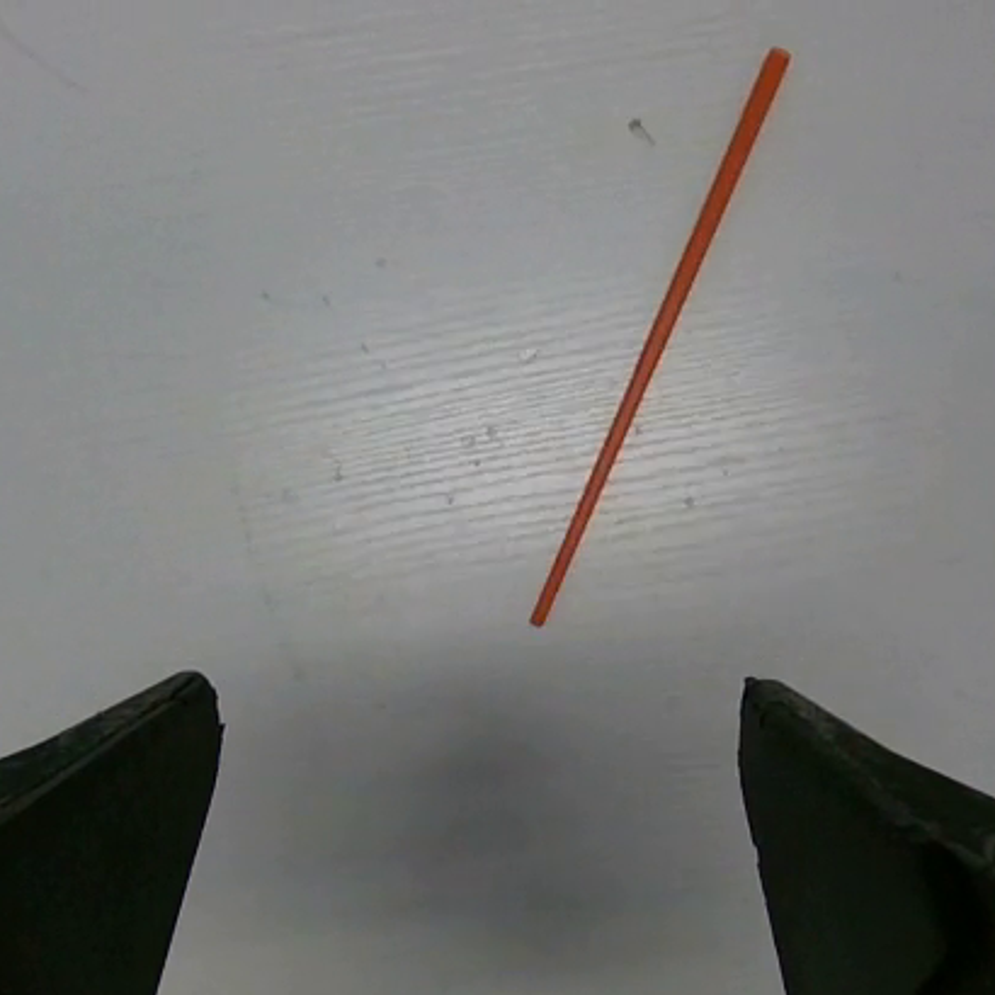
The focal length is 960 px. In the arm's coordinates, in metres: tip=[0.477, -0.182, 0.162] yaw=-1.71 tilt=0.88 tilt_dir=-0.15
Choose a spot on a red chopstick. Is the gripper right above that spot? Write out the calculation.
Red chopstick: at (777, 59)
Where the gripper would land: (486, 644)
Offset right in the image ≈ 0.088 m
Offset up in the image ≈ 0.179 m
Image right, in the arm's axes = (cos(yaw), sin(yaw)) = (cos(-1.71), sin(-1.71)) = (-0.139, -0.990)
Image up, in the arm's axes = (-sin(yaw), cos(yaw)) = (0.990, -0.139)
Move = offset right × image right + offset up × image up = 0.088 × (-0.139, -0.990) + 0.179 × (0.990, -0.139) = (0.165, -0.112) m
New position = tip + move = (0.477, -0.182) + (0.165, -0.112) = (0.642, -0.294) m
Length of the move = √(0.165² + (-0.112)²) = 0.199 m
Lined up (within 0.02 m)? 0.199 ≥ 0.02, so no
